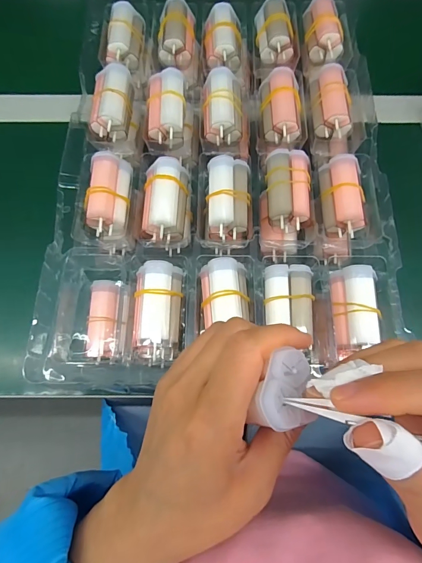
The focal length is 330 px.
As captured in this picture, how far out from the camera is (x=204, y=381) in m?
0.15

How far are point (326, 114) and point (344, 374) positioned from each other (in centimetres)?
25.7

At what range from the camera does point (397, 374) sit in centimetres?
12.4

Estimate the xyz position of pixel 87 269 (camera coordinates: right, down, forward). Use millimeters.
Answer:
(-107, -11, 290)

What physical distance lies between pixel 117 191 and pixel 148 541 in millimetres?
243

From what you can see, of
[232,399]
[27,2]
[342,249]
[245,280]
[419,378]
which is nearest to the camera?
[419,378]

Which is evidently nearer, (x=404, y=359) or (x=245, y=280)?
(x=404, y=359)

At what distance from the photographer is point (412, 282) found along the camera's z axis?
386 millimetres

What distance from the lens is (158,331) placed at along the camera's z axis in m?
0.25

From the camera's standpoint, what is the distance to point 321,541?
0.18 metres

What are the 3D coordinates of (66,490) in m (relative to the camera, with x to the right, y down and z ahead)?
(-0.092, 0.132, 0.213)

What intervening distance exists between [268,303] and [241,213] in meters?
0.08

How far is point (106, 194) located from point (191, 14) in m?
0.24

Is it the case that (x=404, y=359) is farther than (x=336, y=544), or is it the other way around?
(x=336, y=544)

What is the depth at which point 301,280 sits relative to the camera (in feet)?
0.82

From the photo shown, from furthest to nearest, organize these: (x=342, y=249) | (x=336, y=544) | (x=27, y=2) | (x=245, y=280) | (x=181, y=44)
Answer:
(x=27, y=2) → (x=181, y=44) → (x=342, y=249) → (x=245, y=280) → (x=336, y=544)

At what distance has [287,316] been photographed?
0.25 meters

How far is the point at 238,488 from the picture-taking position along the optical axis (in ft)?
0.51

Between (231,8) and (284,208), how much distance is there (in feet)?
0.79

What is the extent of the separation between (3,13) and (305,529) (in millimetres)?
1725

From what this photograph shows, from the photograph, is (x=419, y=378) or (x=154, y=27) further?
(x=154, y=27)

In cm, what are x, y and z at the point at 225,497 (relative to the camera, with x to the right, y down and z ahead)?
(0.7, 9.9, 15.3)

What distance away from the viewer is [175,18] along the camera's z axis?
0.35m
